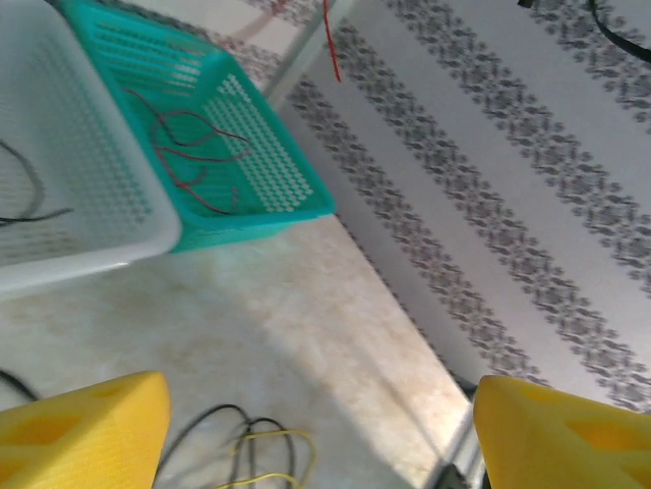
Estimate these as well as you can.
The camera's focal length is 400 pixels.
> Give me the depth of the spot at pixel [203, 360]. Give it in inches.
16.5 inches
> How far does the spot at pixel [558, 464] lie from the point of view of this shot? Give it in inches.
2.5 inches
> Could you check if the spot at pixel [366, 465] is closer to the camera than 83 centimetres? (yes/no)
Yes
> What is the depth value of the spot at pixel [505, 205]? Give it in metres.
0.663 metres
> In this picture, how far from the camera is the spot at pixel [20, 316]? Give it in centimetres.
33.4 centimetres
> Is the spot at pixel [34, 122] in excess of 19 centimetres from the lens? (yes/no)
Yes
